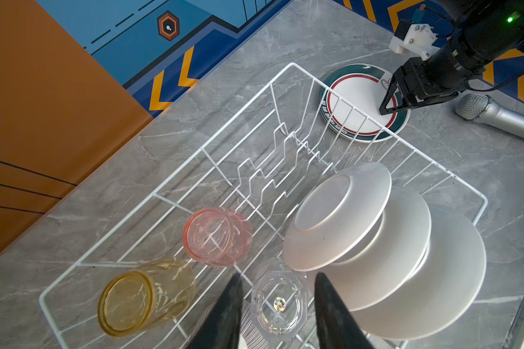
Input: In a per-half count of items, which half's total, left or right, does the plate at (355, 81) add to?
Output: right
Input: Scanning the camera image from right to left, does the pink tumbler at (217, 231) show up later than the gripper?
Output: yes
